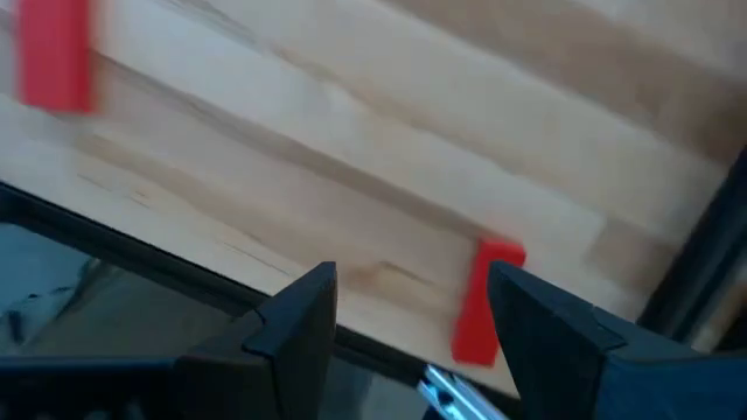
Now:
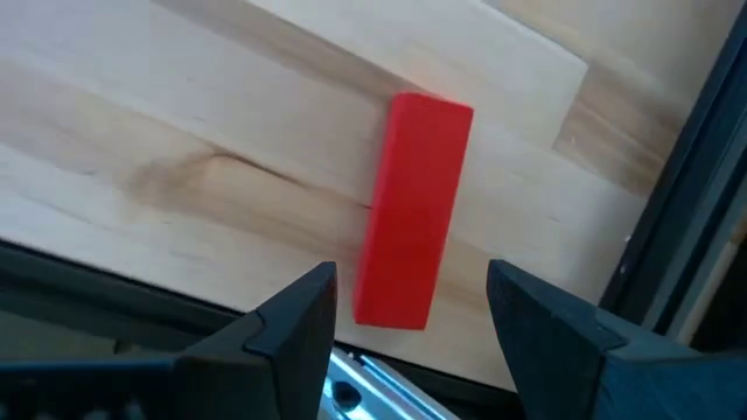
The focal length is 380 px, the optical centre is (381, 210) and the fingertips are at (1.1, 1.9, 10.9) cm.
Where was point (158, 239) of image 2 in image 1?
[356, 308]
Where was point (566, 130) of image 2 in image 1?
[592, 255]
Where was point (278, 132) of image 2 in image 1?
[415, 255]
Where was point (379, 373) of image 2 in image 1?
[464, 388]
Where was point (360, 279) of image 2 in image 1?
[456, 334]
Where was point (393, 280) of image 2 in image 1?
[476, 338]
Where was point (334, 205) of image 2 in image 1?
[444, 296]
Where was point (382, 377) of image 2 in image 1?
[465, 390]
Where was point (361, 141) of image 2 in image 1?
[460, 261]
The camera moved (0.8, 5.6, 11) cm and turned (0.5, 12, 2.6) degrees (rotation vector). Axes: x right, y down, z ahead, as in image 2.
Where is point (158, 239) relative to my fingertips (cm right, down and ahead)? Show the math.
Match in image 1: (356, 308)
Lens distortion: small
With the camera's turn undone = (356, 308) rotated by (-0.5, -12, -2.6) degrees = (278, 318)
Disparity in x = 278 - 158 = 120 px
Pixels from centre = 278 - 381 = -103 px
Depth = (focal length · move right - pixels from centre · move ahead) / disparity = (380 · 0.8 - (-103) · 11) / 120 = (304 - (-1133)) / 120 = 1437 / 120 = 12.0 cm
Right of the camera = (x - centre x) · depth / focal length = (158 - 381) · 12.0 / 380 = -7.0 cm
Down from the camera = (y - centre y) · depth / focal length = (239 - 210) · 12.0 / 380 = 0.9 cm
From the fingertips = (right, down, depth) - fingertips = (-7.0, 0.9, 12.0) - (1.1, 1.9, 10.9) = (-8.1, -1.0, 1.1) cm
If I closed now, would that point be between the fingertips? no
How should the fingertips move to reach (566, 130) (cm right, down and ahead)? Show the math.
Match in image 1: (592, 255)
Lens distortion: small
With the camera's turn undone = (592, 255) rotated by (-0.5, -12, -2.6) degrees = (499, 247)
Disparity in y = 247 - 130 = 117 px
Pixels from centre = 247 - 210 = 37 px
Depth = (focal length · move down - pixels from centre · move ahead) / disparity = (380 · 5.6 - 37 · 11) / 117 = (2128 - 407) / 117 = 1721 / 117 = 14.7 cm
Right of the camera = (x - centre x) · depth / focal length = (566 - 381) · 14.7 / 380 = 7.2 cm
Down from the camera = (y - centre y) · depth / focal length = (130 - 210) · 14.7 / 380 = -3.1 cm
From the fingertips = (right, down, depth) - fingertips = (7.2, -3.1, 14.7) - (1.1, 1.9, 10.9) = (6.1, -5.0, 3.8) cm
If I closed now, would that point be between the fingertips? no
